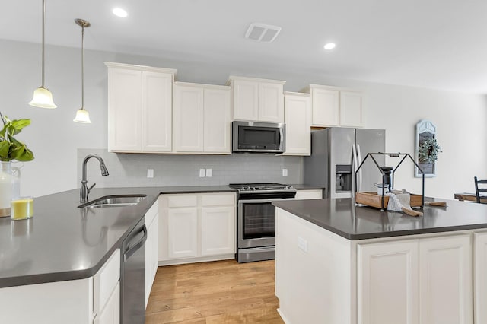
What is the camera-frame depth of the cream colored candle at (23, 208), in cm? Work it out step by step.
Edges: (11, 208), (33, 208)
Real size across the line of sight ~ 12.3 cm
Size in pixels = 33 - 11 = 22 px
Focal length ~ 240 px
Distance = focal length * real size / size in pixels = 240 * 12.3 / 22 = 134.2 cm
